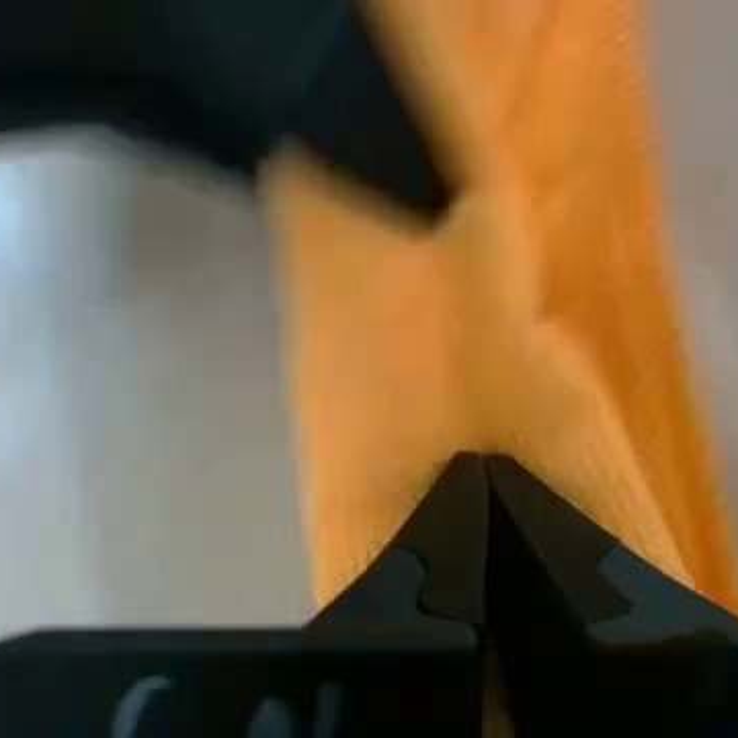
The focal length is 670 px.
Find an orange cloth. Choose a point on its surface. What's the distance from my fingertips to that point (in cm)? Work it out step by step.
Where the fingertips would meet: pixel (496, 479), depth ≈ 10.9 cm
Orange cloth: pixel (484, 339), depth ≈ 11.5 cm
Ahead = object depth − fingertip depth = 11.5 − 10.9 = 0.6 cm
Right of the fingertips ≈ -0.1 cm
Down from the fingertips ≈ -2.3 cm
Straight-line distance = √(ahead² + right² + down²) = √(0.6² + (-0.1)² + (-2.3)²) = 2.4 cm
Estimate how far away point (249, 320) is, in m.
0.14
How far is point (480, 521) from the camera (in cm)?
7.6
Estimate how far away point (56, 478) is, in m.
0.15
